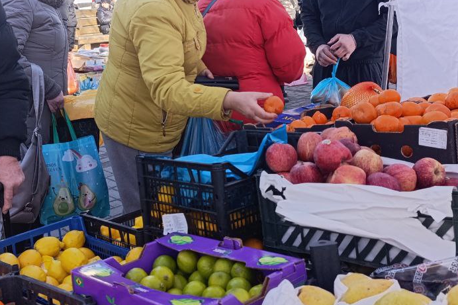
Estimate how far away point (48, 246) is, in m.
2.543
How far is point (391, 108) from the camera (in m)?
2.533
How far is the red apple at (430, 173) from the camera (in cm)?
195.7
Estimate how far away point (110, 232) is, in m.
2.535
